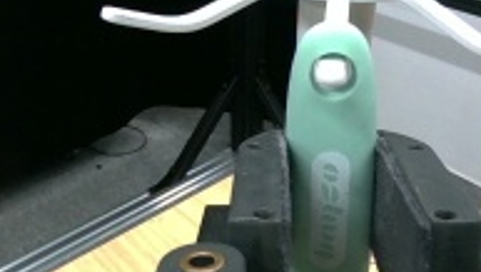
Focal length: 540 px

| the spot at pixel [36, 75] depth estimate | 5 feet |
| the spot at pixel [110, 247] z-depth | 2 feet |
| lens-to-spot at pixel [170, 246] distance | 2 feet |
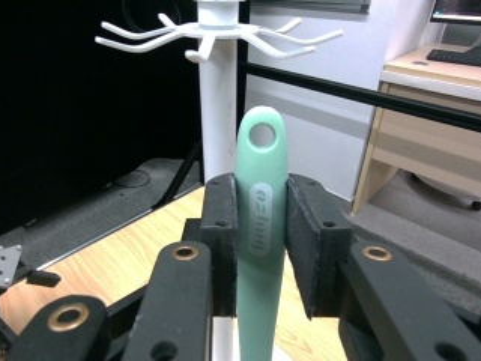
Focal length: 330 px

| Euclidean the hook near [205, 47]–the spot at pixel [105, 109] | 5 feet |
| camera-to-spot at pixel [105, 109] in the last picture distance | 5 feet |
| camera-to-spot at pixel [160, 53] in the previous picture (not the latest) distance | 6 feet |
